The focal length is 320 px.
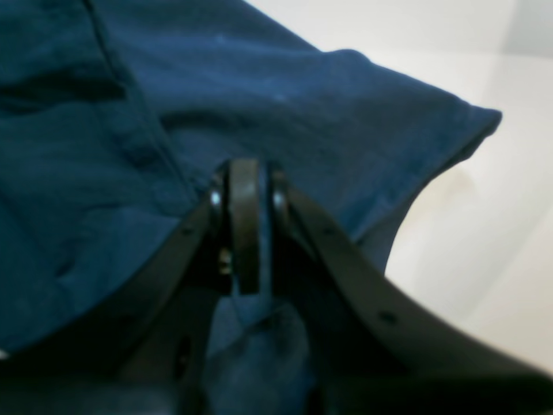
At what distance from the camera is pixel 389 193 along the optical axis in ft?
0.569

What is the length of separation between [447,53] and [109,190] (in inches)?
8.72

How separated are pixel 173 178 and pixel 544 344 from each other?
1.001 ft

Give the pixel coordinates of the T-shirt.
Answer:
(249, 97)

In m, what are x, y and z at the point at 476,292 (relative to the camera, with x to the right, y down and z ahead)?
(0.142, 0.060, 0.231)

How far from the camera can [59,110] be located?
0.132 m

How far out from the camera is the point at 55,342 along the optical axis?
0.163 feet

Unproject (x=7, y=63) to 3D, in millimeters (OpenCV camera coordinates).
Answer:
(-108, -58, 120)

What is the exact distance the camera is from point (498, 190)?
0.758 ft

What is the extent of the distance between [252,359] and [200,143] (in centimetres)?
12.4

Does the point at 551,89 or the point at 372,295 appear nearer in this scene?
the point at 372,295

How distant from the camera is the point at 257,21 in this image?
0.165m

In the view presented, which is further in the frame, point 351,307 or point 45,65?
point 45,65

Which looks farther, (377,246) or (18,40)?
(377,246)

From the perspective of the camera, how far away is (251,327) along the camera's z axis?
0.576ft

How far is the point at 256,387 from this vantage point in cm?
18.1

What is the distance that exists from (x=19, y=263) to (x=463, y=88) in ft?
0.906

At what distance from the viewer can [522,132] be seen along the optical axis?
0.769ft
